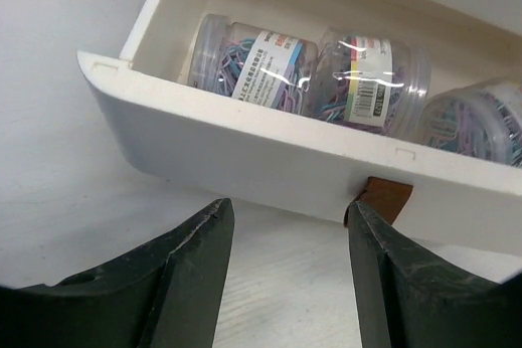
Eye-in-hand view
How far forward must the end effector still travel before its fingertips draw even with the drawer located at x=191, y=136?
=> approx. 29 millimeters
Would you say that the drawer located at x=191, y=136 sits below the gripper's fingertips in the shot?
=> no
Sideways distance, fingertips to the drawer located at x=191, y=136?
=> 40 millimeters left
